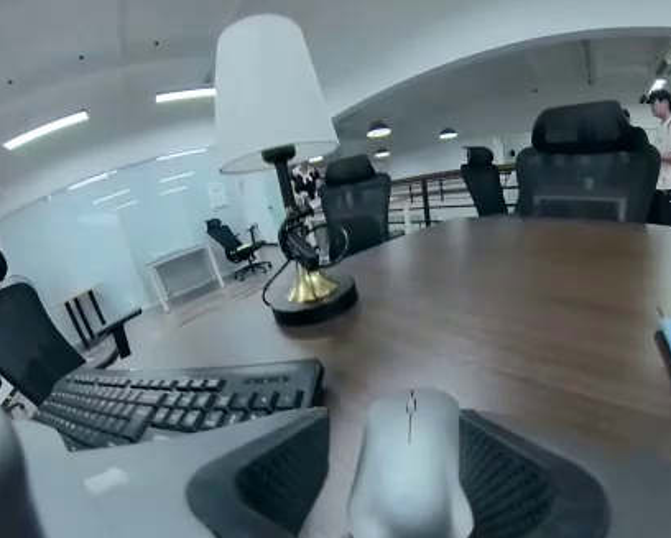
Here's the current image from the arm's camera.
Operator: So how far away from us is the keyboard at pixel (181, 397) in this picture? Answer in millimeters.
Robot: 196
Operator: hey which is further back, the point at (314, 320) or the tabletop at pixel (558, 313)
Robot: point at (314, 320)
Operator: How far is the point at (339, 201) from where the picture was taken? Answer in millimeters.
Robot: 1737
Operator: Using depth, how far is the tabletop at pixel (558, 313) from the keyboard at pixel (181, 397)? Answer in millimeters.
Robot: 379
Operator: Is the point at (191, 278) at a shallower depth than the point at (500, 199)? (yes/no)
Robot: No.
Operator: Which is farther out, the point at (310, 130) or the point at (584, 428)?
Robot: point at (310, 130)
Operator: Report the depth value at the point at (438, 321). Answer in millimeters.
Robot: 252
